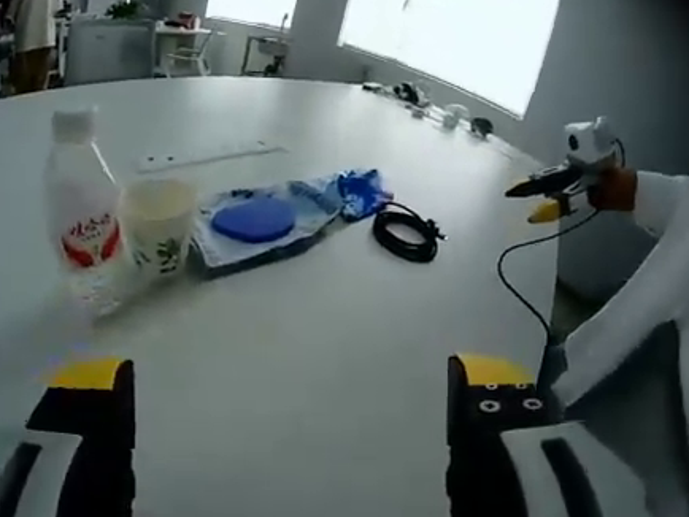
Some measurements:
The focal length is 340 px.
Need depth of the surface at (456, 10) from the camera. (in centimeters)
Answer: 193.6 cm
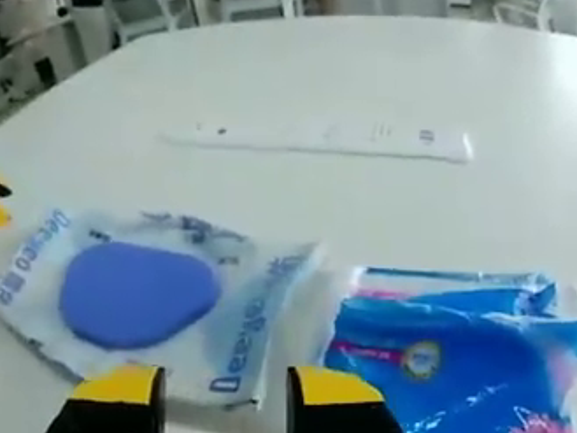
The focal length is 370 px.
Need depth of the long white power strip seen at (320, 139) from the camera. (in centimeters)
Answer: 33.3 cm
